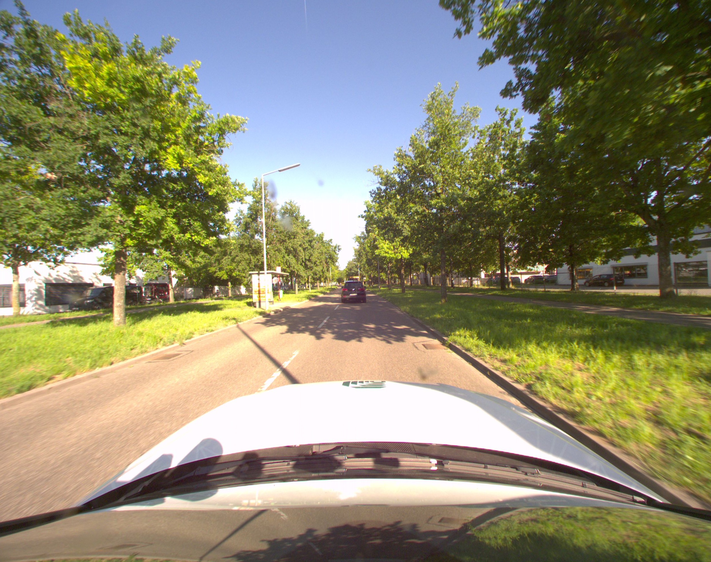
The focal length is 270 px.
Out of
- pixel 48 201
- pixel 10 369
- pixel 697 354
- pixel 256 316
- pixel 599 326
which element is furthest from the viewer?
pixel 256 316

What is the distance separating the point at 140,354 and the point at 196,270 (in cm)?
3882

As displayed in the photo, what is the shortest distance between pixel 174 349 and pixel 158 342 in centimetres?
42

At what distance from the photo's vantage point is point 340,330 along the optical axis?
853 centimetres

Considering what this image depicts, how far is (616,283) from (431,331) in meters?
15.2

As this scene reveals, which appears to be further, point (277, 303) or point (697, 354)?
point (277, 303)

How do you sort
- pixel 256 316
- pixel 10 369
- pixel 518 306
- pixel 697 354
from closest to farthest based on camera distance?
1. pixel 697 354
2. pixel 10 369
3. pixel 518 306
4. pixel 256 316

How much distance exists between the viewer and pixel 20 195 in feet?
23.6

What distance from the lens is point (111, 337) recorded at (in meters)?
7.67

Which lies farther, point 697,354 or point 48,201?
point 48,201

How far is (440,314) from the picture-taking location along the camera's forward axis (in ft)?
34.9

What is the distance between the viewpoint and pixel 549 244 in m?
23.8

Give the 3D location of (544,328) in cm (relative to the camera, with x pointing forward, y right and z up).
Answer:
(664, 459, -120)

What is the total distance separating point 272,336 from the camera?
808cm

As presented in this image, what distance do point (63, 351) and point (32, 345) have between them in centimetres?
188

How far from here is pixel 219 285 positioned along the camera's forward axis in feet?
139

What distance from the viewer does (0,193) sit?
723 cm

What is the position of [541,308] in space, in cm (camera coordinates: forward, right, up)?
(1071, 727, -114)

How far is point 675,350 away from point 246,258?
2272 centimetres

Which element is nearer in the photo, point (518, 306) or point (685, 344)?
point (685, 344)

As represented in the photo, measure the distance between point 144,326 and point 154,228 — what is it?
11.8ft

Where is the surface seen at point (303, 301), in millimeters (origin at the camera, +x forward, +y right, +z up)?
(23996, -5126, -1995)

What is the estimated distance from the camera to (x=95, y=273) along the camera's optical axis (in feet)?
88.8
